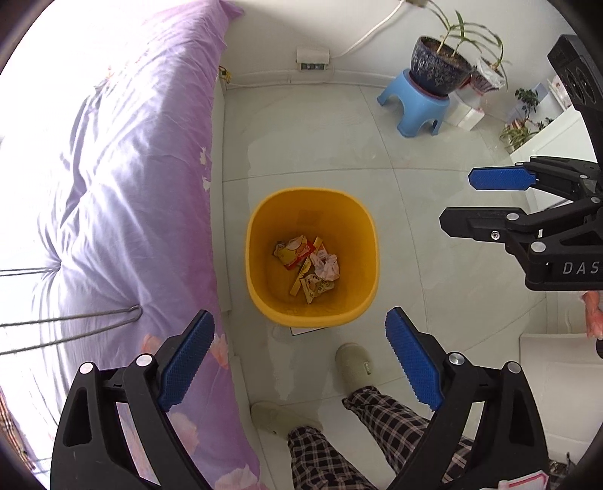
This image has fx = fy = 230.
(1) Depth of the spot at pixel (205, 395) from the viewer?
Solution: 0.240 m.
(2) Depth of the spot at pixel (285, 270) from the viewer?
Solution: 0.567 m.
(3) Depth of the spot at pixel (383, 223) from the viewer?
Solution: 0.775 m.
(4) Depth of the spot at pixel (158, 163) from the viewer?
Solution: 0.260 m.
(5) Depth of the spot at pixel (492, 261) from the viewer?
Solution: 0.785 m.
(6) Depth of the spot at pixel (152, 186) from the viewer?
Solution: 0.251 m.
